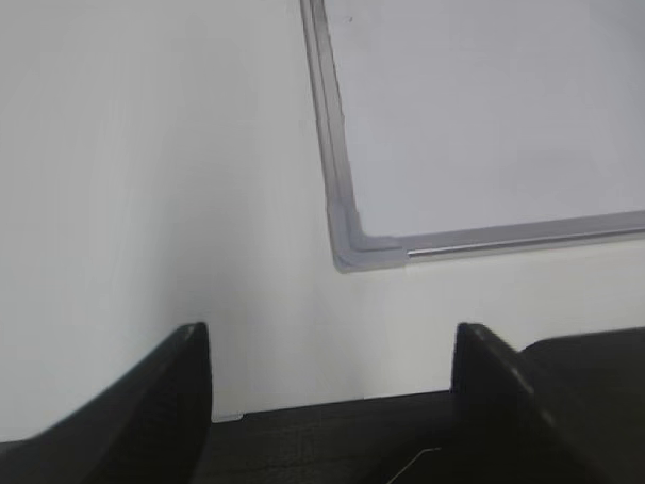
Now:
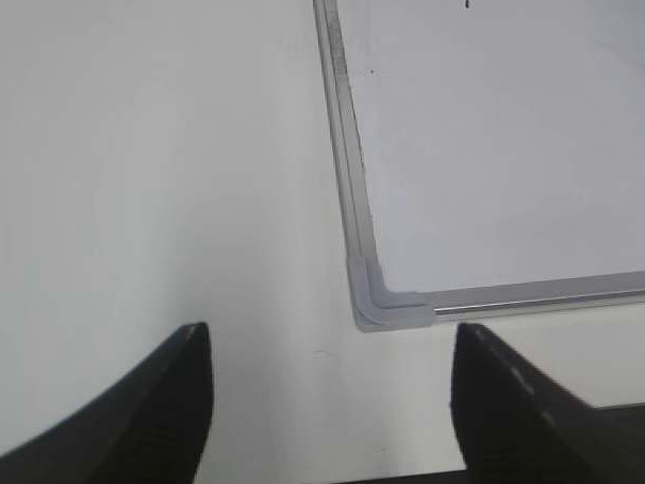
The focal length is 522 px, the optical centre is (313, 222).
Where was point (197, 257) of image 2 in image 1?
[183, 205]
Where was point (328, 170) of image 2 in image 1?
[308, 119]
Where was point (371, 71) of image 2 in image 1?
[351, 18]
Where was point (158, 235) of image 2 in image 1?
[144, 183]
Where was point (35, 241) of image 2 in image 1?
[24, 190]
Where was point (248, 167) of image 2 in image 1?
[230, 117]
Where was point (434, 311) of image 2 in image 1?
[408, 254]
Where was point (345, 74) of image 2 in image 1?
[325, 20]
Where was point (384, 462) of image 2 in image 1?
[360, 387]
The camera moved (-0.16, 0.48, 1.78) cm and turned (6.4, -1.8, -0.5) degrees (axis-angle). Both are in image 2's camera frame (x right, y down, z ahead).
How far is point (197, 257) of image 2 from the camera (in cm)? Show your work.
In image 1: (183, 205)
Lens distortion: small
Without the rotation = (183, 205) rotated by (-6.4, 1.8, 0.5) degrees = (200, 262)
Disparity in y = 262 - 257 = 5 px, too small to triangulate
Depth ≈ 35.8 cm
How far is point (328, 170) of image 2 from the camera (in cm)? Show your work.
In image 1: (308, 119)
Lens distortion: small
Without the rotation = (308, 119) rotated by (-6.4, 1.8, 0.5) degrees = (325, 179)
Disparity in y = 179 - 170 = 9 px, too small to triangulate
Depth ≈ 38.6 cm
